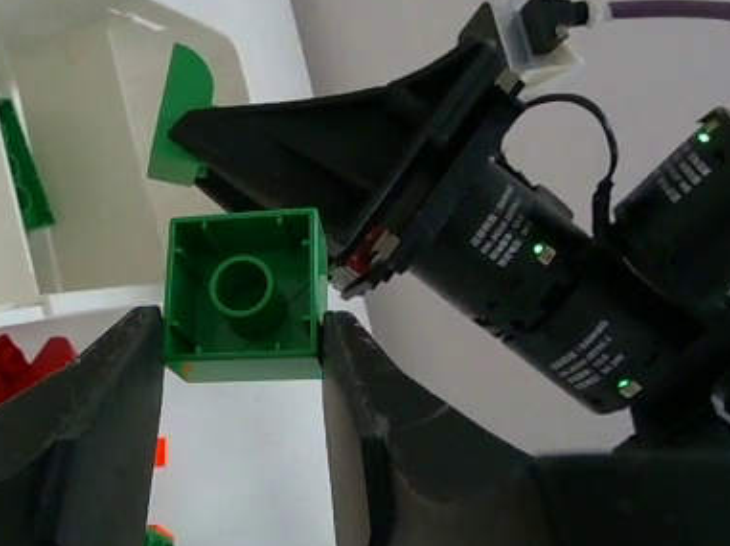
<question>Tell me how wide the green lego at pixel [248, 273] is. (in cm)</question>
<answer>3.3</answer>
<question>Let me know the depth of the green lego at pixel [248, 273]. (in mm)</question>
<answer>157</answer>
